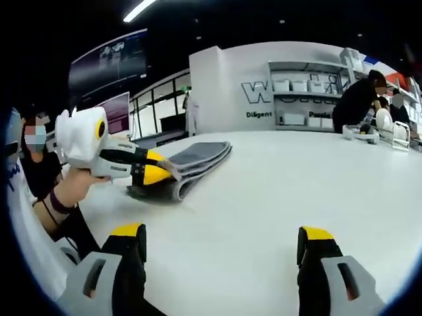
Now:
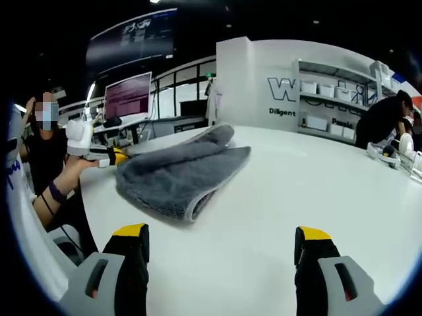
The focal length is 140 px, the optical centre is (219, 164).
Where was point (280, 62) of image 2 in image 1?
[251, 66]
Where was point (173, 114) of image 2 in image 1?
[155, 131]
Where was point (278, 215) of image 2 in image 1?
[241, 192]
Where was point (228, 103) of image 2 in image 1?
[206, 114]
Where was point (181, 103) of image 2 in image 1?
[161, 120]
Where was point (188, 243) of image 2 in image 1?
[165, 219]
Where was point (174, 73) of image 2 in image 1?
[151, 90]
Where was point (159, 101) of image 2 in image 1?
[140, 120]
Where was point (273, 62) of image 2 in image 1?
[244, 68]
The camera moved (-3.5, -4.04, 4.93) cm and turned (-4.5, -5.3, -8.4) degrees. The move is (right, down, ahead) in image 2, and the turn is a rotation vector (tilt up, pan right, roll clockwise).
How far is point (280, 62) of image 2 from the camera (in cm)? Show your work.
In image 1: (251, 66)
Lens distortion: too large to triangulate
Estimated depth: about 199.7 cm
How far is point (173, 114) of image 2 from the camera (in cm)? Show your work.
In image 1: (155, 131)
Lens distortion: too large to triangulate
Estimated depth: about 443.7 cm
